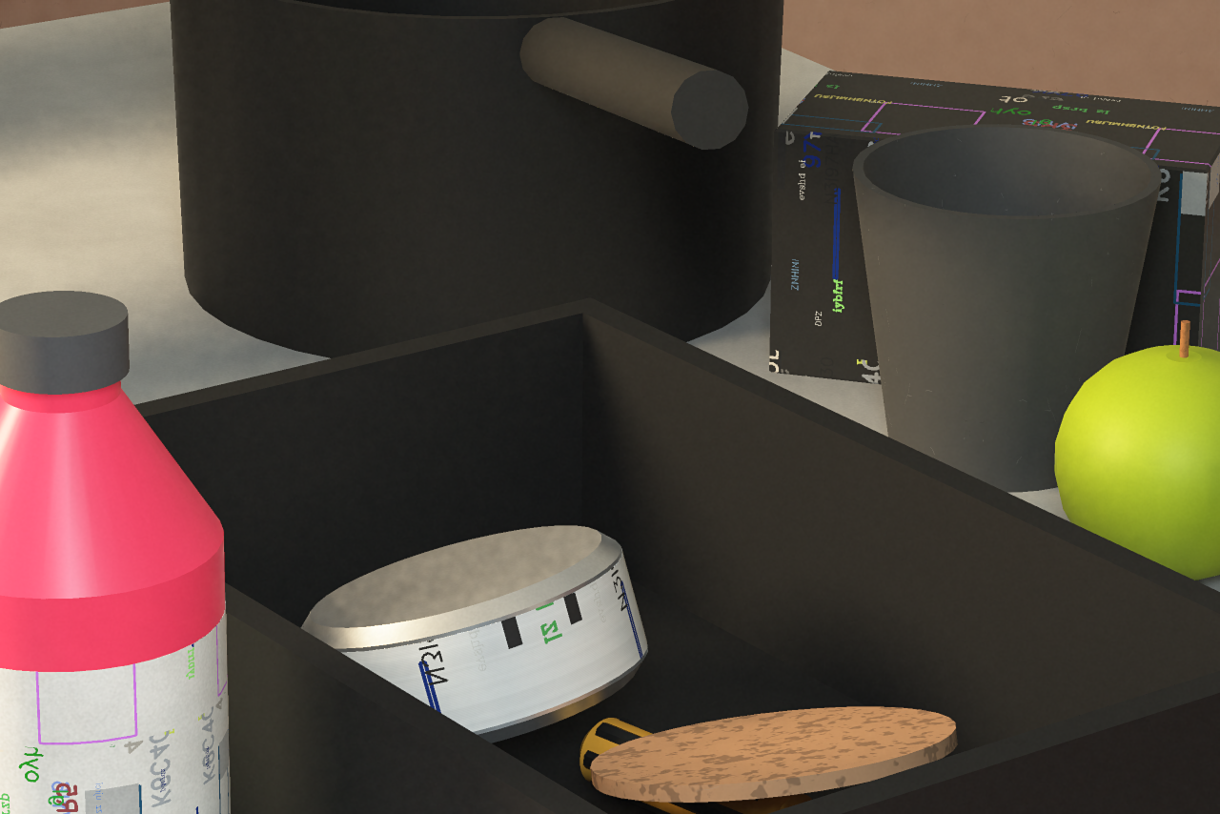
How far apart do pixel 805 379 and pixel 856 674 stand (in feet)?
0.82

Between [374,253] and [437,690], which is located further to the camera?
[374,253]

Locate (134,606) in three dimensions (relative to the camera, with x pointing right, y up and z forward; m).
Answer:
(-0.102, -0.043, 1.023)

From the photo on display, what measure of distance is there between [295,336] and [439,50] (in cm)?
11.2

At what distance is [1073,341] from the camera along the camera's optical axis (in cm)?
138.1

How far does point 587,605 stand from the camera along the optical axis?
1.19m

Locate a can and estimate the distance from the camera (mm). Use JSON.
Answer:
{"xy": [496, 627], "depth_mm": 1175}

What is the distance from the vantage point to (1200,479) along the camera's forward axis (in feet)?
4.27

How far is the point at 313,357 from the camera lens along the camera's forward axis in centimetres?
150.3

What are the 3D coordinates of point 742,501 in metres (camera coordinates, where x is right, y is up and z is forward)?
(0.035, -0.025, 1.278)

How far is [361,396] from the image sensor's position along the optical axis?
128.4 centimetres

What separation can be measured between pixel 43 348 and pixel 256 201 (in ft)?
1.59

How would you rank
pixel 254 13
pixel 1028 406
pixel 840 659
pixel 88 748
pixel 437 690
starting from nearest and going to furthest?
pixel 88 748, pixel 437 690, pixel 840 659, pixel 1028 406, pixel 254 13

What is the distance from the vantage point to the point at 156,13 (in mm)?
1865

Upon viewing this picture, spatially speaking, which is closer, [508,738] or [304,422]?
[508,738]

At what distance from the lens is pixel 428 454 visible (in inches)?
51.32

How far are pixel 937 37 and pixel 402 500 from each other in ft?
8.53

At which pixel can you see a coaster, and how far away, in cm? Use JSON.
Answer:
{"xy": [773, 754], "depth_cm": 113.5}

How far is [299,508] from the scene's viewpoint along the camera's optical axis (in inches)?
50.50
